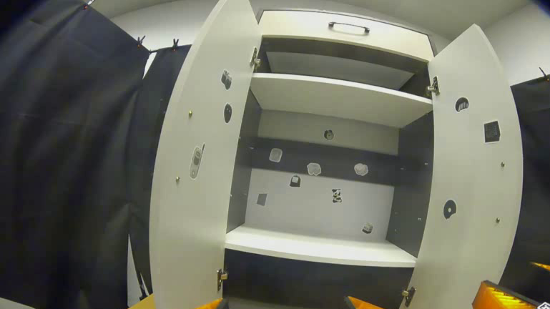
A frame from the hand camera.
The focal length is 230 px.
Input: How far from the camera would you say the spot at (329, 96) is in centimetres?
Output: 60.4
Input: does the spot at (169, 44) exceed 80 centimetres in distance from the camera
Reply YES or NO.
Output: YES
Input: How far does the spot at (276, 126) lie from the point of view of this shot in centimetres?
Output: 78.3
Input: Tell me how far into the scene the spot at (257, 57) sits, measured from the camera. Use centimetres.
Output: 55.7
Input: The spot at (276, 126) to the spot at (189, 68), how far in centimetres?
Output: 53.7
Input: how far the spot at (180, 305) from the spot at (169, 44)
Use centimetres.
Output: 148.6
